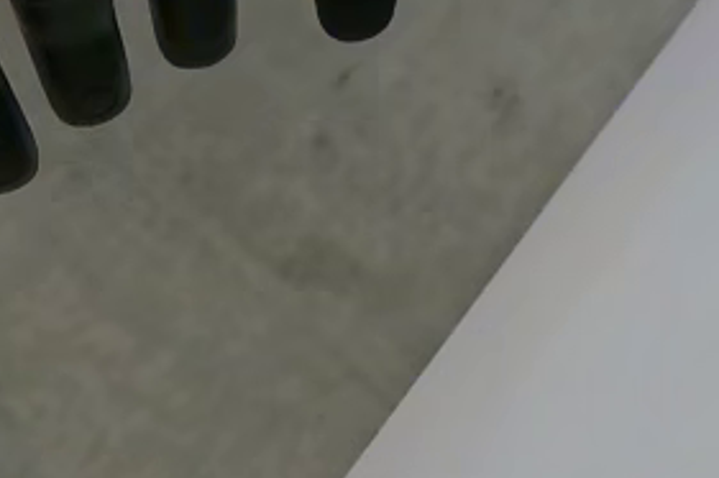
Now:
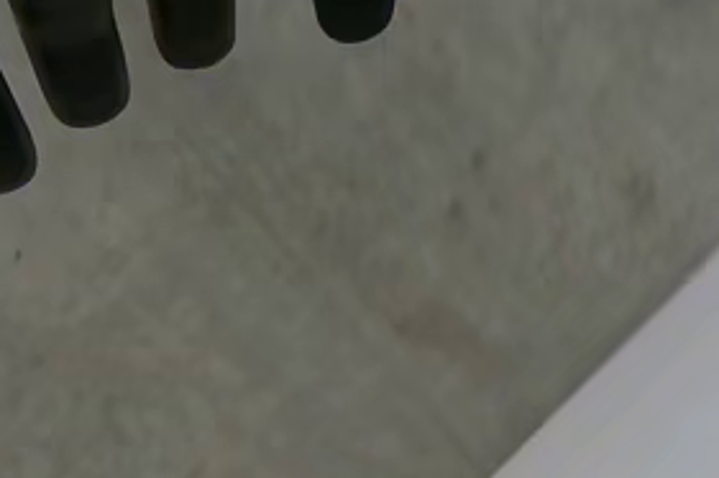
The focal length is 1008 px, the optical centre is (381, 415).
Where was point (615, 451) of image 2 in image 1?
[511, 356]
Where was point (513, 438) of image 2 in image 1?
[414, 364]
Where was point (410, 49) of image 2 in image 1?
out of view
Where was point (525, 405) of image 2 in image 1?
[421, 329]
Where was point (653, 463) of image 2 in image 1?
[548, 361]
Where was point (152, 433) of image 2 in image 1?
[44, 412]
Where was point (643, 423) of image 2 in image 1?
[535, 325]
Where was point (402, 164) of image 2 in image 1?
[260, 102]
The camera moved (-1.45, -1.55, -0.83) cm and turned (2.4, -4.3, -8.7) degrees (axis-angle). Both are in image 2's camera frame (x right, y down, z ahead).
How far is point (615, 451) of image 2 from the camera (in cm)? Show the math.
Same point in image 1: (511, 356)
Lens distortion: small
With the camera's turn undone = (511, 356) rotated by (-2.4, 4.3, 8.7) degrees = (593, 424)
Disparity in y = 424 − 451 = -27 px
Pixels from centre = 424 − 415 = 9 px
Depth = (focal length × move down − pixels from centre × move ahead) ÷ disparity = (1008 × (-1.55) − 9 × (-0.83)) ÷ (-27) = (-1562.4 − (-7.47)) ÷ (-27) = -1554.93 ÷ (-27) = 57.6 cm
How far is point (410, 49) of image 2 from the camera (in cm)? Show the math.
Same point in image 1: out of view, so can't triangulate
Depth by eye ≈ 67.9 cm
